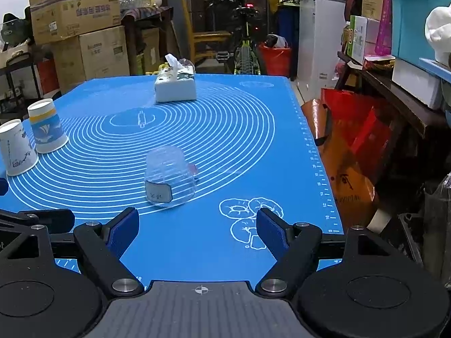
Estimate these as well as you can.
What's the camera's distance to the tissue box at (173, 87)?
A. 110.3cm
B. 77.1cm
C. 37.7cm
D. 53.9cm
D

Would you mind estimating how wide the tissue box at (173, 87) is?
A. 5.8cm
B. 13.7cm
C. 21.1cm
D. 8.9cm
D

